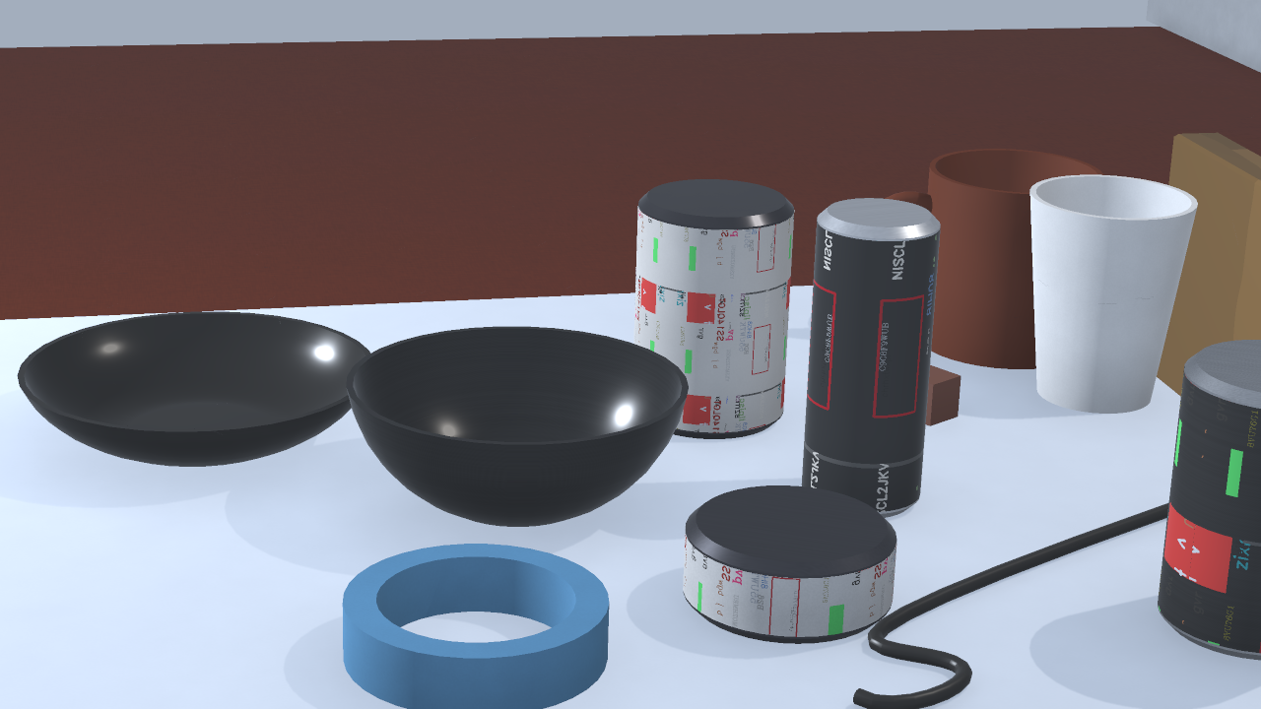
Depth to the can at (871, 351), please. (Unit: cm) It's roughly 102.8 centimetres from the lens.
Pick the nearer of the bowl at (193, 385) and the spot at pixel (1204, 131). The nearer one is the bowl at (193, 385).
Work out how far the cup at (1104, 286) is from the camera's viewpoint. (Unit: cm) About 116.2 centimetres from the camera.
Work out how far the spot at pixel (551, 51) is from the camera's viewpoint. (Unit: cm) 556.8 centimetres, roughly.
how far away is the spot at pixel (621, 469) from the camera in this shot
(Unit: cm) Estimated at 101.1 centimetres.
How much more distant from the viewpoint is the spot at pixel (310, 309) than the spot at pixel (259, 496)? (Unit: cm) by 24.5 centimetres
